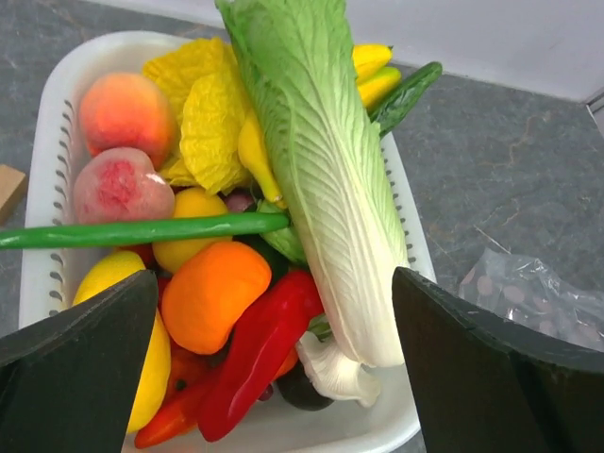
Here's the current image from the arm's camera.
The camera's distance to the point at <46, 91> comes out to 281 mm.
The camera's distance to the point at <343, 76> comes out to 273 mm.
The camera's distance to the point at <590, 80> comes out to 827 mm.
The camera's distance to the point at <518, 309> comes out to 549 mm.
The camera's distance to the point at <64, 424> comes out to 82 mm.
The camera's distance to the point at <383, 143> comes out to 376 mm.
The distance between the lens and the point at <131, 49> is 326 mm.
